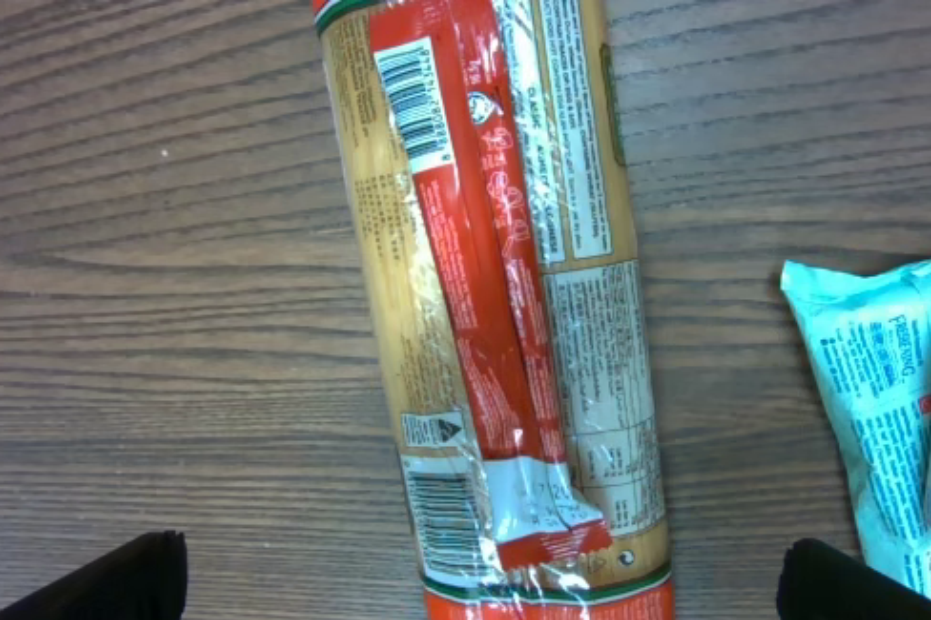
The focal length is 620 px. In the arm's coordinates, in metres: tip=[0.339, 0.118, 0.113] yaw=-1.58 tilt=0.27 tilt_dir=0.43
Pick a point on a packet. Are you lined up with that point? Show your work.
Packet: pixel (867, 315)
Going straight down, the gripper lands at: (521, 413)
Offset right in the image ≈ 0.095 m
Offset up in the image ≈ 0.028 m
Image right, in the arm's axes = (cos(yaw), sin(yaw)) = (cos(-1.58), sin(-1.58)) = (-0.009, -1.000)
Image up, in the arm's axes = (-sin(yaw), cos(yaw)) = (1.000, -0.009)
Move = offset right * image right + offset up * image up = 0.095 * (-0.009, -1.000) + 0.028 * (1.000, -0.009) = (0.027, -0.095) m
Target = tip + move = (0.339, 0.118) + (0.027, -0.095) = (0.366, 0.023) m
Length of the move = sqrt(0.027^2 + (-0.095)^2) = 0.099 m
Lined up (within 0.02 m)? 0.099 >= 0.02, so no
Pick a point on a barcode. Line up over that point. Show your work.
Barcode: pixel (405, 63)
Going straight down, the gripper lands at: (521, 413)
Offset right in the image ≈ -0.032 m
Offset up in the image ≈ 0.093 m
Image right, in the arm's axes = (cos(yaw), sin(yaw)) = (cos(-1.58), sin(-1.58)) = (-0.009, -1.000)
Image up, in the arm's axes = (-sin(yaw), cos(yaw)) = (1.000, -0.009)
Move = offset right * image right + offset up * image up = -0.032 * (-0.009, -1.000) + 0.093 * (1.000, -0.009) = (0.093, 0.031) m
Target = tip + move = (0.339, 0.118) + (0.093, 0.031) = (0.432, 0.149) m
Length of the move = sqrt(0.093^2 + 0.031^2) = 0.098 m
Lined up before the move (within 0.02 m)? 0.098 >= 0.02, so no
